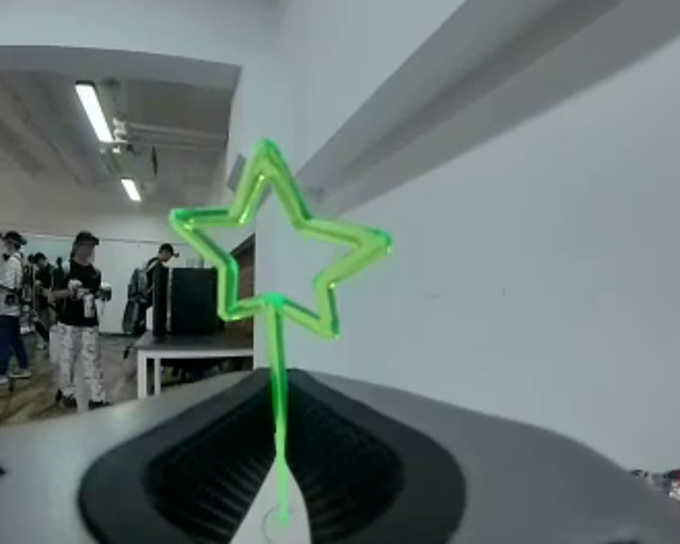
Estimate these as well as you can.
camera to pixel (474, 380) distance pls ~0.612 meters
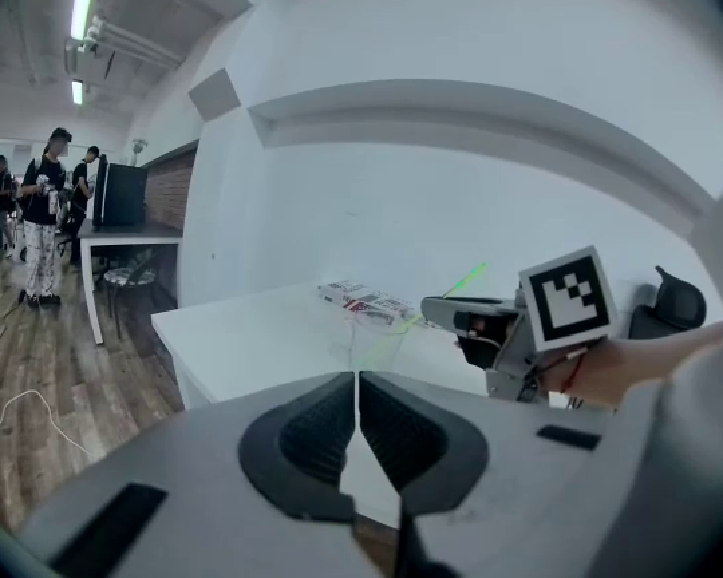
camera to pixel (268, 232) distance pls ~0.896 meters
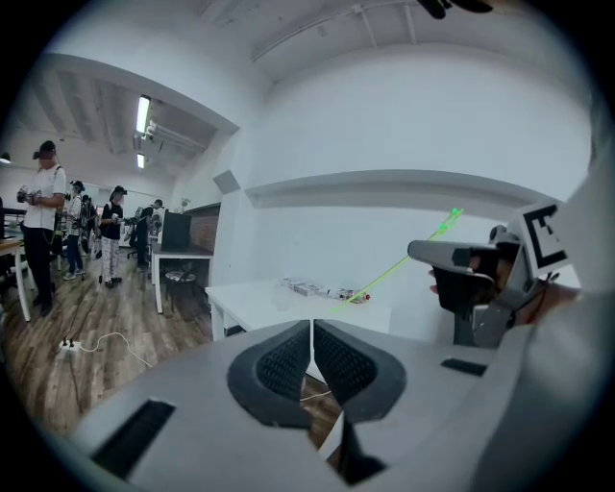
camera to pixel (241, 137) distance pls ~1.150 meters
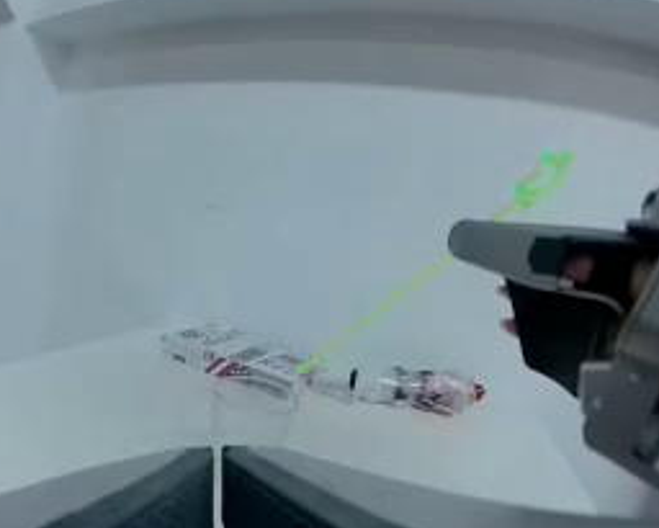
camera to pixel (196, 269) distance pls ~0.822 meters
